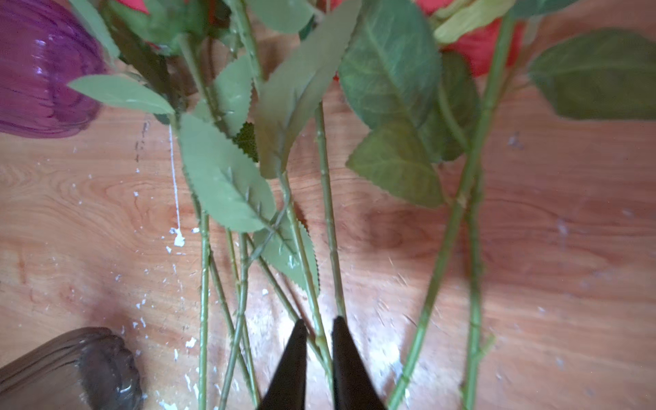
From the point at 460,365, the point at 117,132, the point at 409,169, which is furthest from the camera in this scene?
the point at 117,132

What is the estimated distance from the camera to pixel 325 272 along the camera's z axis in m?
0.14

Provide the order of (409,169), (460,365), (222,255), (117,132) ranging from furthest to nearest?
(117,132), (222,255), (460,365), (409,169)

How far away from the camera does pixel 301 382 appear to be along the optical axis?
66 mm

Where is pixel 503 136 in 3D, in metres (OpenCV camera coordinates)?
(0.087, -0.027, 0.109)

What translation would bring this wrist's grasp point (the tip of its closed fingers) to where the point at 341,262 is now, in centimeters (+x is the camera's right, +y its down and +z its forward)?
(1.4, -1.5, 4.3)

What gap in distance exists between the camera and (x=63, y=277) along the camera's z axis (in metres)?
0.23

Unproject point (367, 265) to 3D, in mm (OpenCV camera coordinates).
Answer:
(27, 37, 132)

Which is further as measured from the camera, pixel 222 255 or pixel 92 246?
pixel 92 246

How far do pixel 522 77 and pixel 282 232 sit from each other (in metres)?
0.14

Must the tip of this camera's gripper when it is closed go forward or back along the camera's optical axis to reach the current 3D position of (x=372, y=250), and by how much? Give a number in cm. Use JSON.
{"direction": "forward", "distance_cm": 3.7}

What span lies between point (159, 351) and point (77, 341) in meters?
0.06

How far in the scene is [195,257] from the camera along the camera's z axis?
175 mm

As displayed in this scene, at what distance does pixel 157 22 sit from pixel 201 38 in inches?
0.77

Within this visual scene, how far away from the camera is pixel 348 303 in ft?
0.45

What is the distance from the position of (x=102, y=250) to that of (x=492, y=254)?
303 millimetres

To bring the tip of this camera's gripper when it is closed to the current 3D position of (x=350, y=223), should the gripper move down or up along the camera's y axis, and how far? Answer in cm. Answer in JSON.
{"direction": "up", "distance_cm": 3.7}

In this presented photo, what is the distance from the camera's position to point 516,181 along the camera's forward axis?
0.354ft

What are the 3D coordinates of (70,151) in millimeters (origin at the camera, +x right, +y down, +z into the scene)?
(-242, -43, 222)

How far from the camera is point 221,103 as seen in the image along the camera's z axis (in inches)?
4.76

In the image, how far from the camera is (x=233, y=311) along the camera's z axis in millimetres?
165

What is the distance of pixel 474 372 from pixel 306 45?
15.8 cm

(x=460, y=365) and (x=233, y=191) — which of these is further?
(x=460, y=365)

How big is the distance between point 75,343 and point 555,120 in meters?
0.34

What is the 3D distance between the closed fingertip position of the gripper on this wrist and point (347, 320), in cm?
5.0

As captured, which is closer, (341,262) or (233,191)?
(233,191)

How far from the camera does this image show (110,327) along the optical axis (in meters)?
0.21
